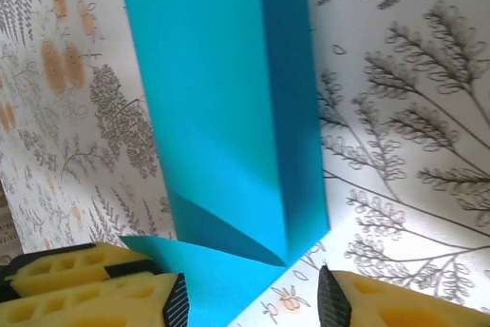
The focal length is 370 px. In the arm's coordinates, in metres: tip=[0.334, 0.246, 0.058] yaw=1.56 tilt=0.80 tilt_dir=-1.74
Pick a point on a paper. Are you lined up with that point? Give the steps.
Paper: at (218, 13)
Spot straight below the gripper: (346, 224)
Offset right in the picture: about -0.036 m
Offset up in the picture: about 0.067 m
Picture right, in the arm's axes = (cos(yaw), sin(yaw)) = (cos(1.56), sin(1.56)) = (0.011, 1.000)
Picture up, in the arm's axes = (-sin(yaw), cos(yaw)) = (-1.000, 0.011)
Move = offset right * picture right + offset up * picture up = -0.036 * (0.011, 1.000) + 0.067 * (-1.000, 0.011) = (-0.067, -0.035) m
Target = tip + move = (0.334, 0.246) + (-0.067, -0.035) = (0.267, 0.211) m
Length of the move = sqrt((-0.067)^2 + (-0.035)^2) = 0.076 m
Lined up (within 0.02 m)? 0.076 >= 0.02, so no
